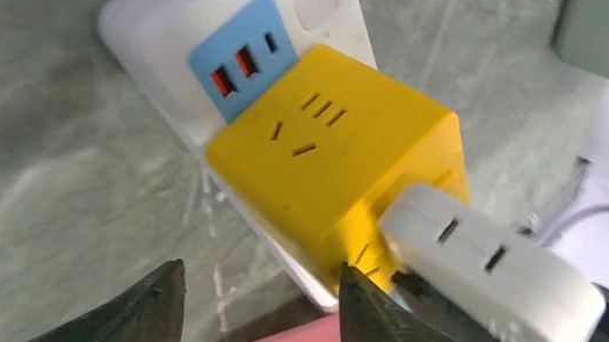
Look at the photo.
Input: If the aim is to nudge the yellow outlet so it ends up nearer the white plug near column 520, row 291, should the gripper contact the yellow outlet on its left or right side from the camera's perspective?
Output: left
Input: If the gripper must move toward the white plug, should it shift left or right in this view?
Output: right
